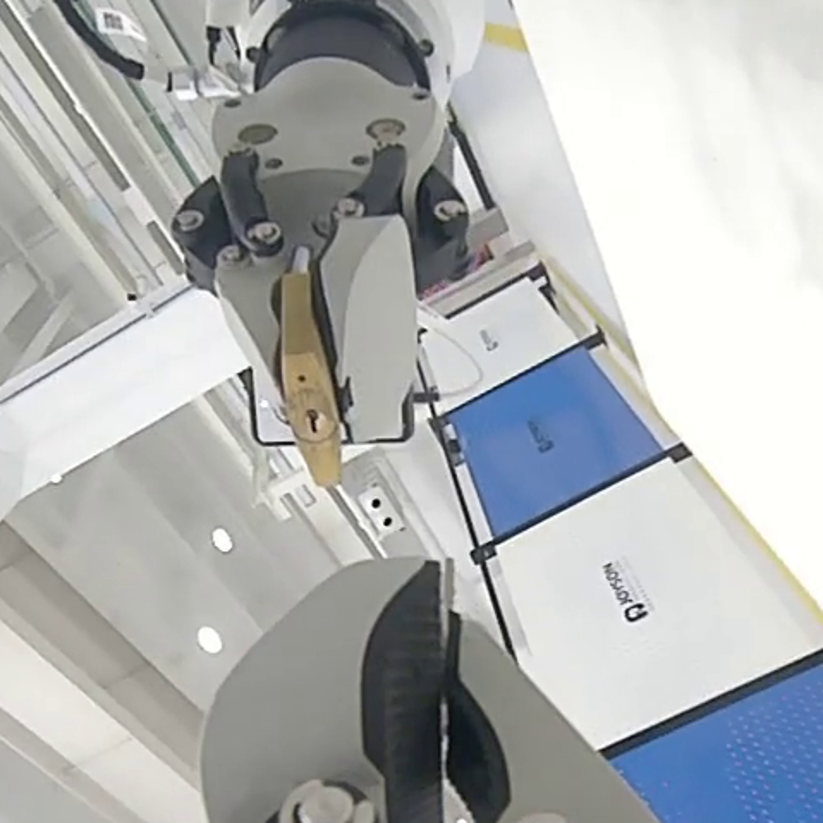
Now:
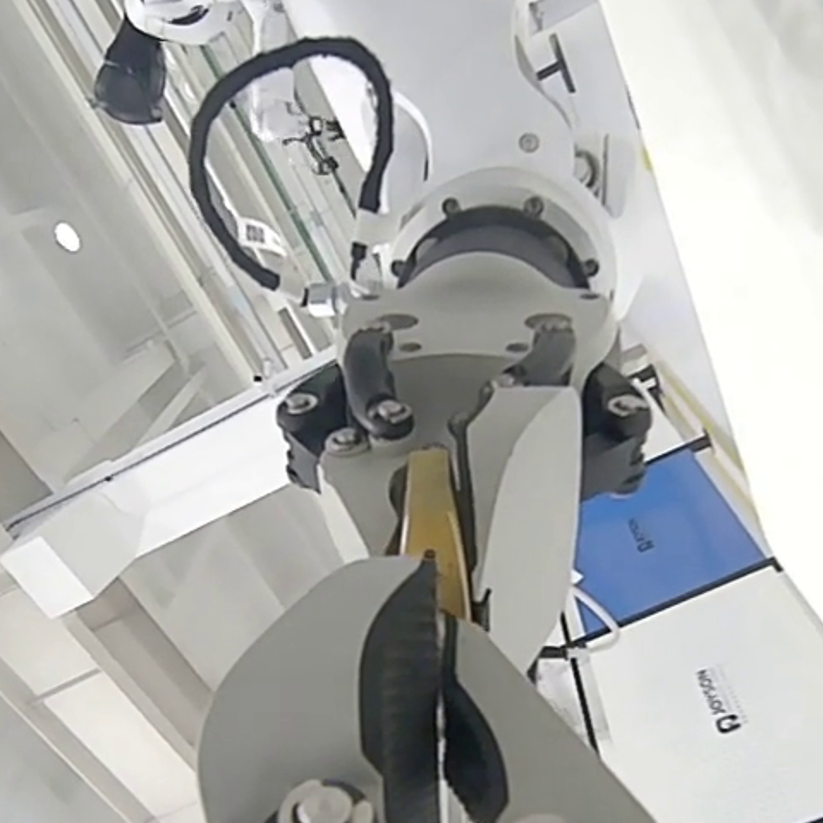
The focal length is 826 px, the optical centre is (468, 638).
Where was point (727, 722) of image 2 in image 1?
[635, 611]
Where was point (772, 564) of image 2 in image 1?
[670, 455]
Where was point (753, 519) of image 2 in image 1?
[649, 412]
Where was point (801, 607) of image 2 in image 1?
[700, 493]
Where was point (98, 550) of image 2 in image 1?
out of view
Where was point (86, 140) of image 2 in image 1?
out of view
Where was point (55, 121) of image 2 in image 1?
out of view
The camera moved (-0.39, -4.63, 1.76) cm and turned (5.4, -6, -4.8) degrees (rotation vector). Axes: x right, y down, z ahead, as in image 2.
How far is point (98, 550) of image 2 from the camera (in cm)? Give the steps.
Match in image 1: out of view, so can't triangulate
Depth by eye: about 401.1 cm
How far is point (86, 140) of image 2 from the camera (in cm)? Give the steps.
Match in image 1: out of view, so can't triangulate
Depth by eye: about 504.4 cm
